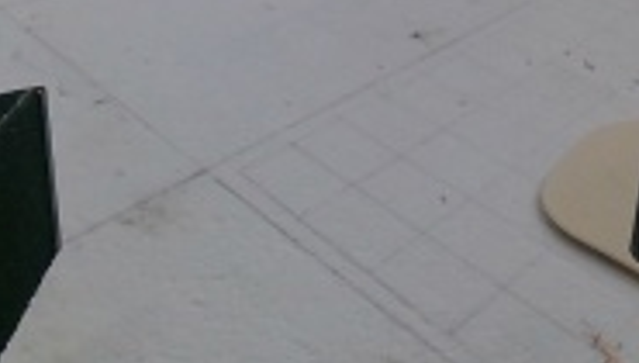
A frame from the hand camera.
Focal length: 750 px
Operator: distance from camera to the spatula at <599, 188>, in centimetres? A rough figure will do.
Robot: 21cm from the camera.
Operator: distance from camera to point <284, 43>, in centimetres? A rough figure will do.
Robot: 26cm from the camera.
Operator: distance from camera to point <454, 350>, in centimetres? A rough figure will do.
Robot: 16cm from the camera.
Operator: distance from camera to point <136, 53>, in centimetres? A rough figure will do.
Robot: 25cm from the camera.
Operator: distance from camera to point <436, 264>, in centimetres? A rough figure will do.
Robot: 18cm from the camera.
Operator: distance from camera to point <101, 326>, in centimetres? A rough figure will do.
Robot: 16cm from the camera.
